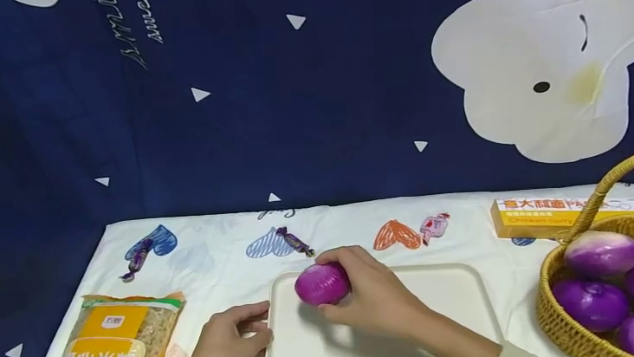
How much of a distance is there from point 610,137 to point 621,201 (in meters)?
0.11

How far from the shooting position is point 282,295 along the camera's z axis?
562mm

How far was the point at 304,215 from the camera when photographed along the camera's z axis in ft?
2.33

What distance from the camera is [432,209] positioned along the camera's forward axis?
700 mm

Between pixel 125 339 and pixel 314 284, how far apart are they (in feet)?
0.84

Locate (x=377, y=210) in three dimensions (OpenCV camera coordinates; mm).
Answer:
(106, 64, 719)

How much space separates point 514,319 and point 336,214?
1.070 ft

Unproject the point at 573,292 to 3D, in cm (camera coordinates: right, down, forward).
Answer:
(30.7, 15.3, 48.2)

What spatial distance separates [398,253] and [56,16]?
21.98 inches

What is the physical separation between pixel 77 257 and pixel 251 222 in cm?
28.6

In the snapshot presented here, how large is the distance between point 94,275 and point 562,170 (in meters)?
0.78

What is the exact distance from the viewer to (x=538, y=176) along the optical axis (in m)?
0.70

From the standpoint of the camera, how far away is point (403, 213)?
699 millimetres

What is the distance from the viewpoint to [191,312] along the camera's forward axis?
56.0 cm

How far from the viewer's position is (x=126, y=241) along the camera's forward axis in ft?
2.23

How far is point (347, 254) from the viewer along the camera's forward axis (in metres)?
0.47

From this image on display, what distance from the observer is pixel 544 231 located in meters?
0.62

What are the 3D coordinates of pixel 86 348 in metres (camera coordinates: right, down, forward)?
(-0.291, 0.237, 0.475)
